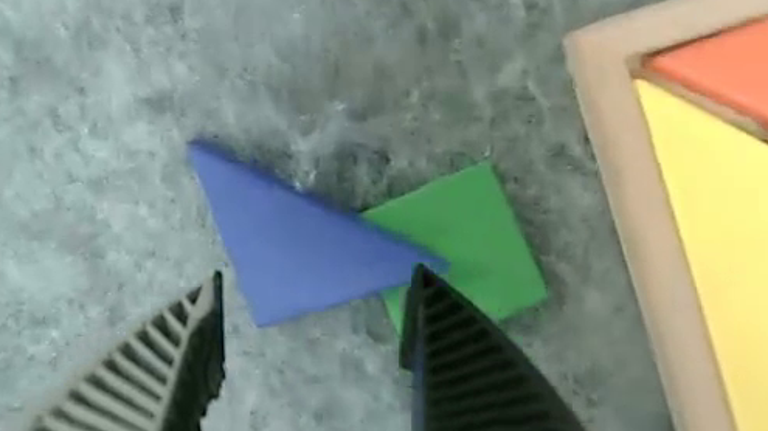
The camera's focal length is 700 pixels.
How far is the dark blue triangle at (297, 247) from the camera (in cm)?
17.5
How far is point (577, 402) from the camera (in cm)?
17.5
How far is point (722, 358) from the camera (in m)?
0.164
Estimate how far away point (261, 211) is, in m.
0.165
